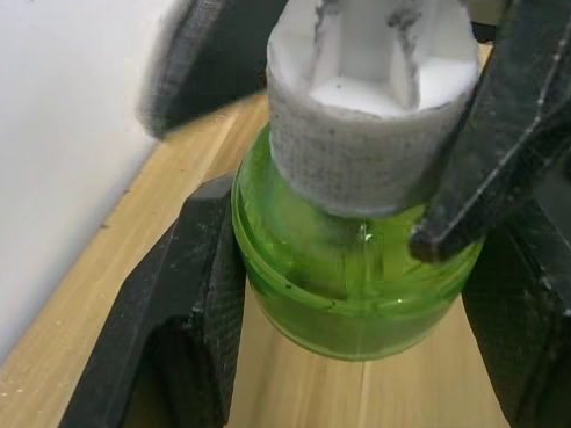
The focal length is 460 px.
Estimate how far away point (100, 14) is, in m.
0.31
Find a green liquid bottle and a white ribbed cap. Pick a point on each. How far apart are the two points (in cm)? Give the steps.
Green liquid bottle: at (345, 278), depth: about 6.2 cm
White ribbed cap: at (374, 46), depth: about 5.1 cm
Gap in the image plane: about 2.9 cm
Depth gap = 6.2 - 5.1 = 1.1 cm
Straight-line distance = sqrt(gap in the image plane^2 + depth gap^2) = sqrt(2.9^2 + 1.1^2) = 3.1 cm
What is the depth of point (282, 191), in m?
0.06
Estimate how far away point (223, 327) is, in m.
0.06
